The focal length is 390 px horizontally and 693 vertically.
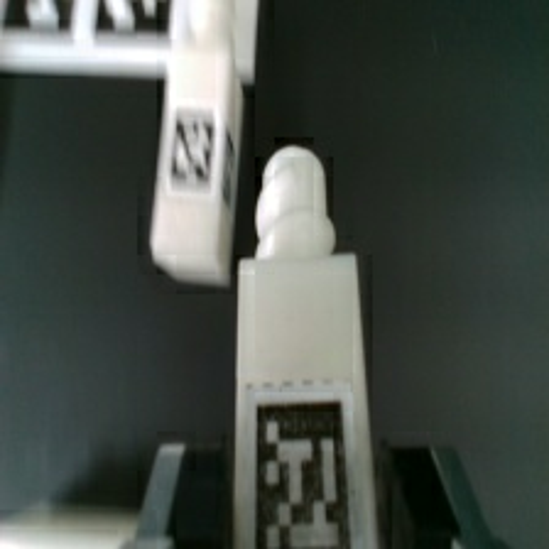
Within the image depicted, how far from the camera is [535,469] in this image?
0.182m

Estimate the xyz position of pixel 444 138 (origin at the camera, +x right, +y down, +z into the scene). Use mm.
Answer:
(86, -38, 201)

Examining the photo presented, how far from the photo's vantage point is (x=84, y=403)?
0.667 ft

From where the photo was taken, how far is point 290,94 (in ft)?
0.695

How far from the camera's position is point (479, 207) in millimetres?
196

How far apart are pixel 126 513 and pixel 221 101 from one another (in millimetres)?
125

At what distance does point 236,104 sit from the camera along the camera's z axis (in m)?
0.201

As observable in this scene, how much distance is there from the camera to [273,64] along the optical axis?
0.704 feet

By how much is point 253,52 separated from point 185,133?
0.177 ft

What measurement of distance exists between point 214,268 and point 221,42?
64mm

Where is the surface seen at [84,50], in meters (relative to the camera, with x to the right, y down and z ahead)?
(-0.111, -0.071, 0.223)

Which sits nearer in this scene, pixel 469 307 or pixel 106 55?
pixel 469 307

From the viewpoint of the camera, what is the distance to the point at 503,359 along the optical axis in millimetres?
188

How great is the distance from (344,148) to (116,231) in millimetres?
126

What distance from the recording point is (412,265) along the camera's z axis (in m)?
0.196

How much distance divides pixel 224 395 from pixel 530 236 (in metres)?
0.159

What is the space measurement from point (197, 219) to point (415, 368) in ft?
0.371

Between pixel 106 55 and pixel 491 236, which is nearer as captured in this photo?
pixel 491 236

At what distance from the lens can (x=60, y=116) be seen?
22.2 centimetres

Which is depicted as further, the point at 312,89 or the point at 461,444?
the point at 312,89

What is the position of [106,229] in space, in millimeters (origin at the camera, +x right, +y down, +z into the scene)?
(-94, -13, 213)
